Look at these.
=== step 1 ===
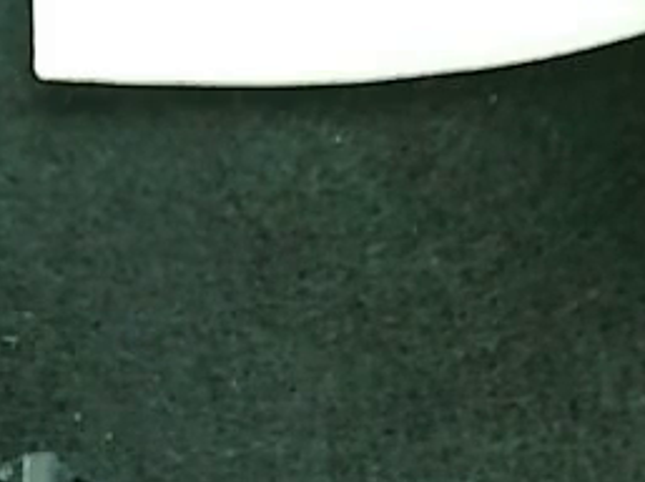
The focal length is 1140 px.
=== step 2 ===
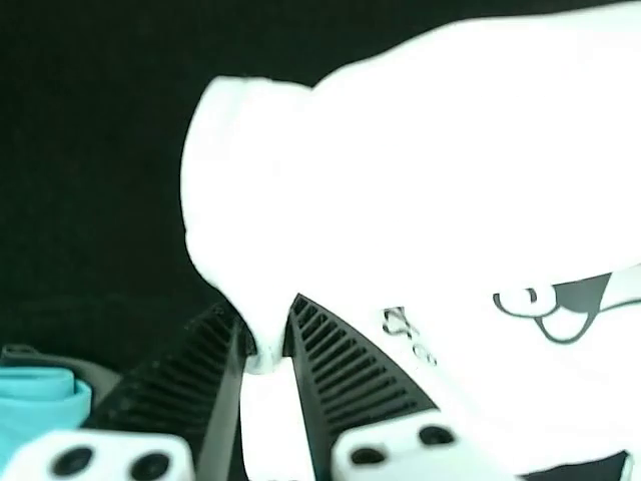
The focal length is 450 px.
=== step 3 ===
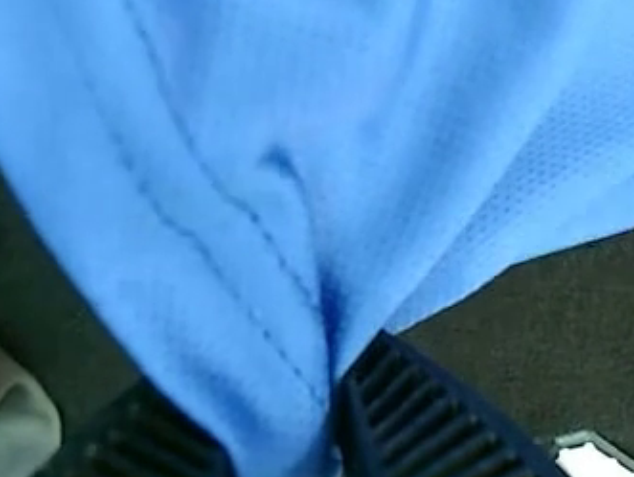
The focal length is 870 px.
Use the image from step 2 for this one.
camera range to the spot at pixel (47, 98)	151 mm
